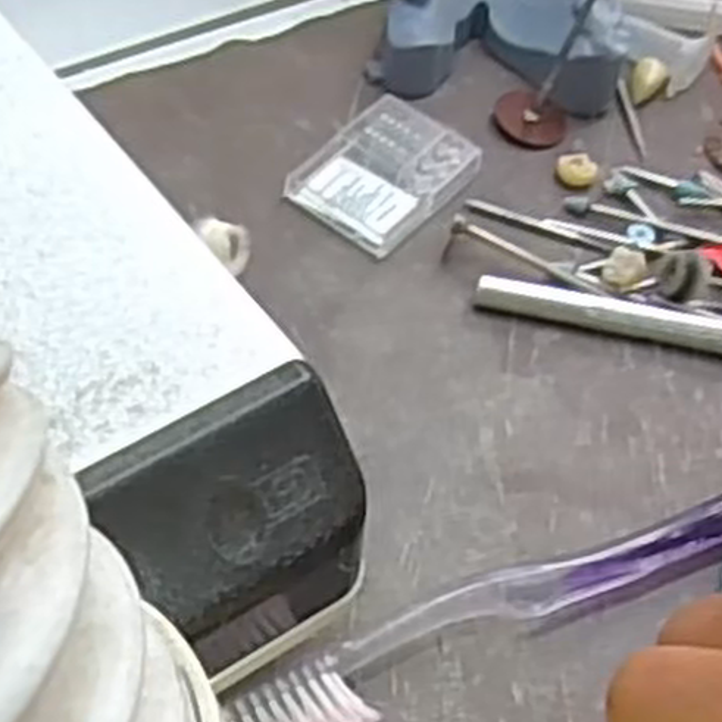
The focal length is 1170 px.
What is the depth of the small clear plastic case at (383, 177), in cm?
31.3
